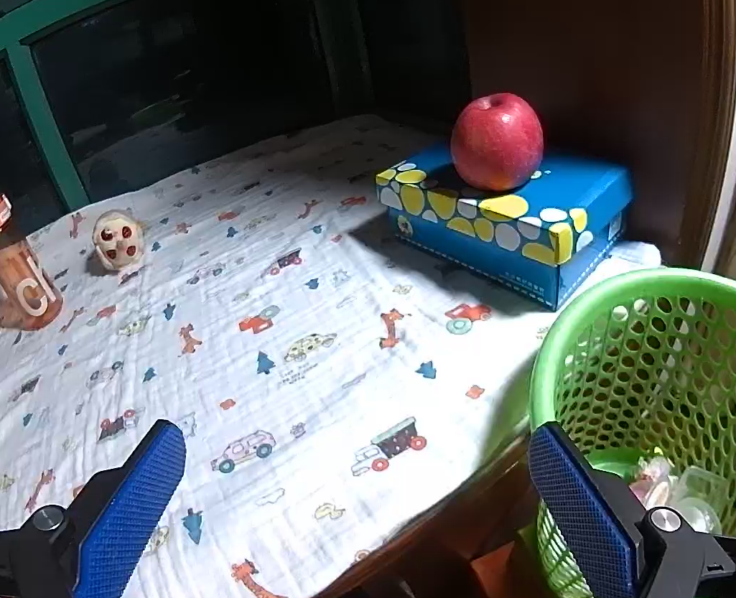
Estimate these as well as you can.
distance camera the apple at (497, 141)
(in cm) A rough figure will do. Reply in plain English.

Seen from the camera, the apple at (497, 141) lies at a depth of 34 cm.

Estimate how far from the lens pixel (138, 293) is. (in cm) A rough figure will do. Reply in plain English.

In this image, the depth of pixel (138, 293) is roughly 53 cm.

Give an estimate of the distance between the blue box at (505, 218) and the apple at (497, 141). (in cm) A rough figure will do. Reply in plain English.

Going straight from the blue box at (505, 218) to the apple at (497, 141) covers 7 cm.

